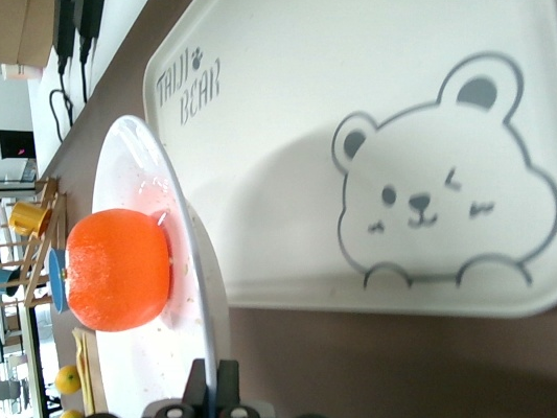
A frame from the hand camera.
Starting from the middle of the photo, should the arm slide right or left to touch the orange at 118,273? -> left
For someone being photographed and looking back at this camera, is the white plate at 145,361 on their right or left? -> right
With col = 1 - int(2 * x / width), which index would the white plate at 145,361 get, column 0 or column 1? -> column 1
